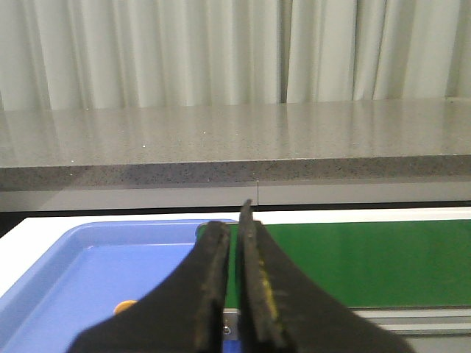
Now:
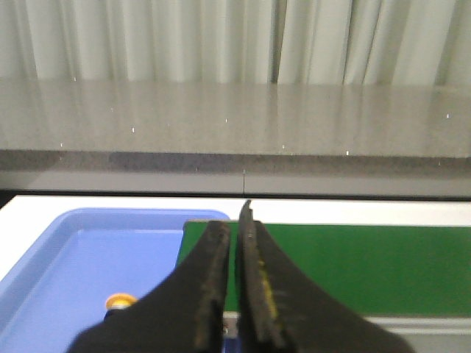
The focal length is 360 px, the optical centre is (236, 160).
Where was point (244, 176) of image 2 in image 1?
[258, 187]
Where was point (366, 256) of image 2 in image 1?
[394, 250]
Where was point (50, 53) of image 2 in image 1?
[63, 85]
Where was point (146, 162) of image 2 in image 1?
[157, 174]
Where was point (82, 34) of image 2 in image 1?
[93, 65]
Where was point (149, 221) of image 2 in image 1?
[160, 233]
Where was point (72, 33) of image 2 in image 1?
[84, 64]
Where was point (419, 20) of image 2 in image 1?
[425, 34]
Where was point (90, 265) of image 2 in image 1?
[100, 278]
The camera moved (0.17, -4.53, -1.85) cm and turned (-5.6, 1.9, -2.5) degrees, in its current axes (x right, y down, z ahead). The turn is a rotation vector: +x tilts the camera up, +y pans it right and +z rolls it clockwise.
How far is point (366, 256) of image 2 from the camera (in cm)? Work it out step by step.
Same point in image 1: (394, 250)
Lens distortion: small
Without the rotation = (394, 250) rotated by (5.6, -1.9, 2.5) degrees = (374, 219)
Parallax in y = 219 - 256 = -37 px
Pixels from centre = 219 - 160 = 59 px
Depth = (focal length * move down - pixels from centre * move ahead) / parallax = (360 * (-4.53) - 59 * (-1.85)) / (-37) = (-1630.8 - (-109.15)) / (-37) = -1521.65 / (-37) = 41.1 cm
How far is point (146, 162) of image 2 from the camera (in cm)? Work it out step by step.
Same point in image 1: (157, 174)
Lens distortion: small
Without the rotation = (157, 174) rotated by (5.6, -1.9, 2.5) degrees = (144, 135)
Parallax in y = 135 - 162 = -27 px
Pixels from centre = 135 - 160 = -25 px
Depth = (focal length * move down - pixels from centre * move ahead) / parallax = (360 * (-4.53) - (-25) * (-1.85)) / (-27) = (-1630.8 - 46.25) / (-27) = -1677.05 / (-27) = 62.1 cm
